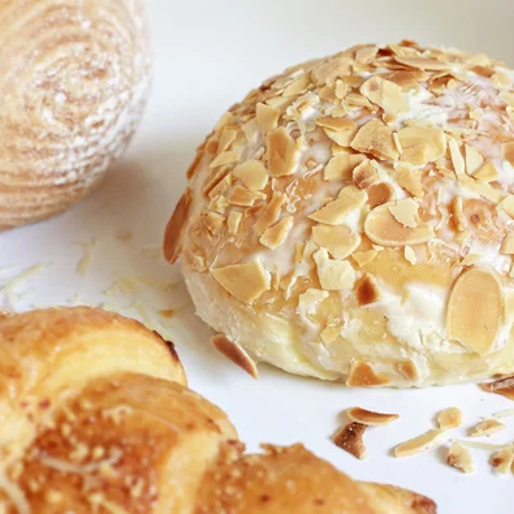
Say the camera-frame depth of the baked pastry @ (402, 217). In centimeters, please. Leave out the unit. 30.5
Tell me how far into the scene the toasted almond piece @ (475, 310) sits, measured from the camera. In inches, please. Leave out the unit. 12.0
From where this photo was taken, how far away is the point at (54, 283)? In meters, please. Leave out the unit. 0.348
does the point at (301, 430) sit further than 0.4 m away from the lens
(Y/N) N
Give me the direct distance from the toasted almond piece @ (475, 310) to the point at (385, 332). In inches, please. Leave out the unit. 0.8
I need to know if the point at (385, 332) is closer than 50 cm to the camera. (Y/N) Y
